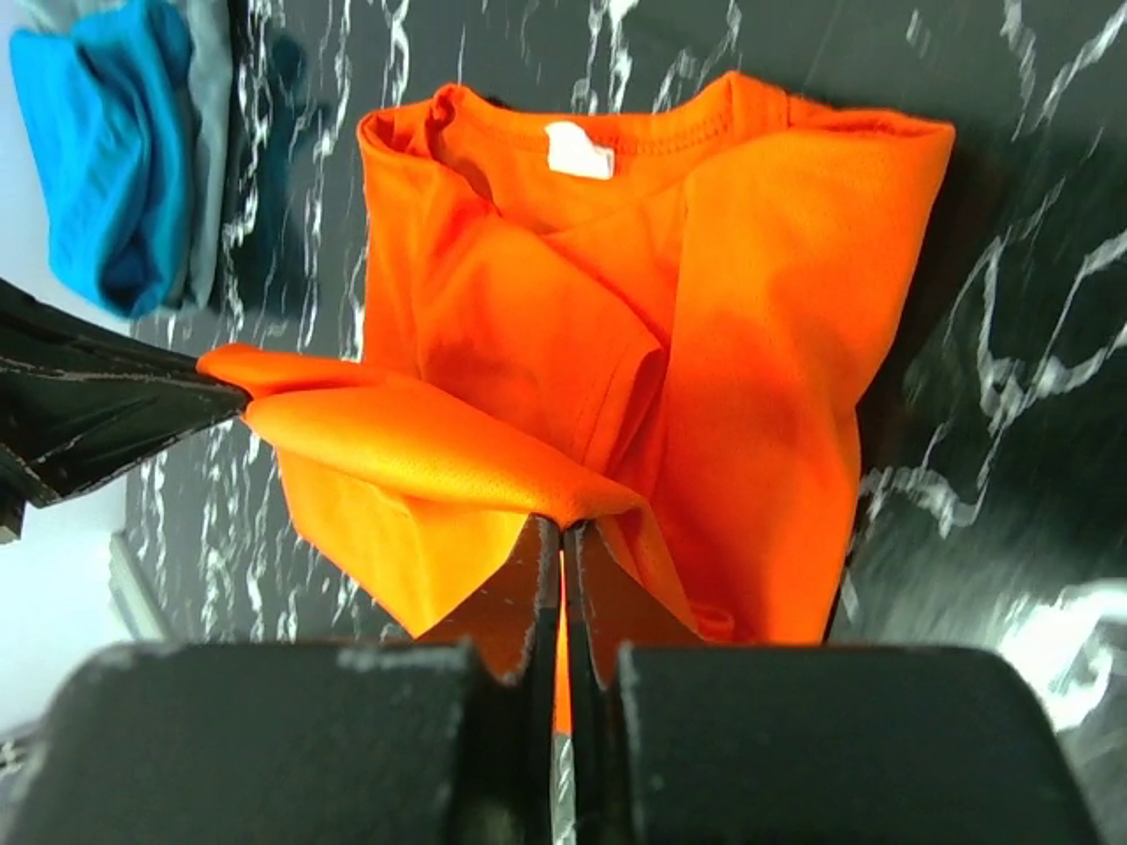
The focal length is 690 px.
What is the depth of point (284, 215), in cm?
41.0
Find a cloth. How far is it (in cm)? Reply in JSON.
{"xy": [213, 74], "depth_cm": 43.1}
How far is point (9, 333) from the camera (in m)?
0.239
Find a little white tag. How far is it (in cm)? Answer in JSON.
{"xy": [573, 157], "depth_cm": 23.1}
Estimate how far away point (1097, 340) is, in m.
0.149
